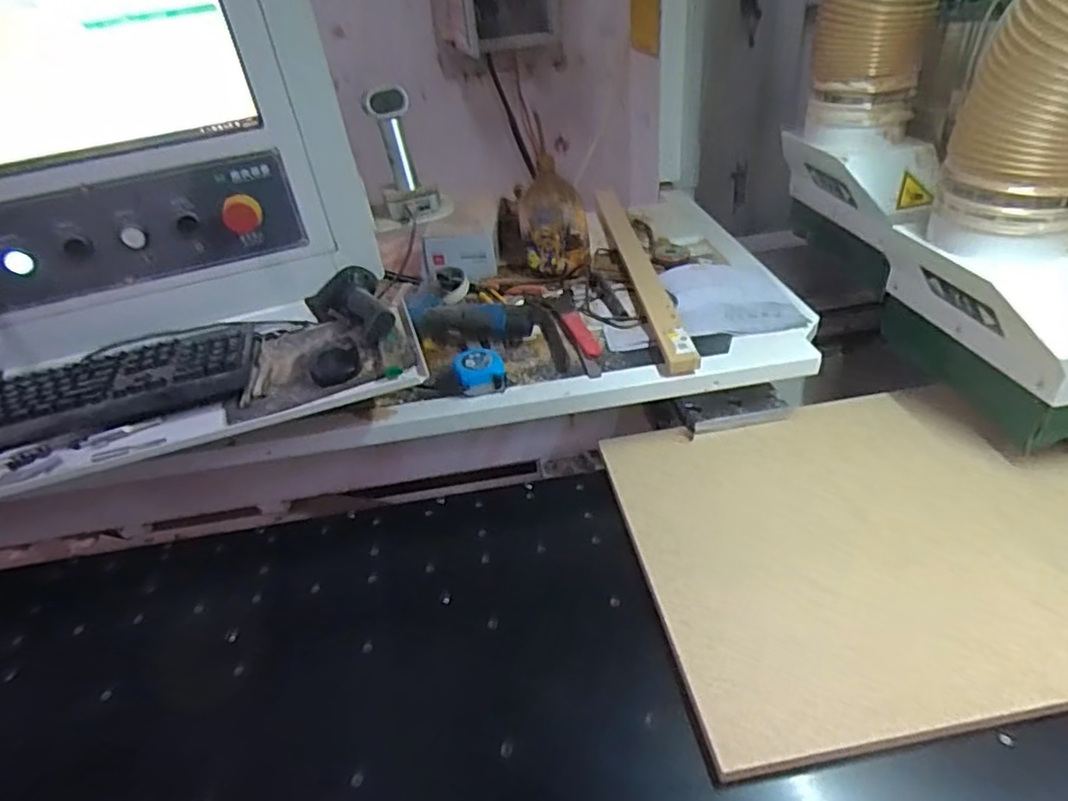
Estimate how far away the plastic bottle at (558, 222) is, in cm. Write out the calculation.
Opposite edges: (542, 152), (559, 276)
Actual size ≈ 22.2 cm
Size in the image = √((559 − 542)² + (276 − 152)²) = 125 px
Focal length ≈ 640 px
Distance from the camera = focal length × actual size ÷ size in the image = 640 × 22.2 ÷ 125 = 113.7 cm
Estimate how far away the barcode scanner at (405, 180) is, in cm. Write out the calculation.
Opposite edges: (371, 90), (423, 222)
Actual size ≈ 20.5 cm
Size in the image = √((423 − 371)² + (222 − 90)²) = 142 px
Distance from the camera = focal length × actual size ÷ size in the image = 640 × 20.5 ÷ 142 = 92.4 cm
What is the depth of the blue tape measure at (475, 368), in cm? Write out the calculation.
Opposite edges: (452, 370), (506, 370)
Actual size ≈ 7.5 cm
Size in the image = 506 − 452 = 54 px
Distance from the camera = focal length × actual size ÷ size in the image = 640 × 7.5 ÷ 54 = 88.9 cm
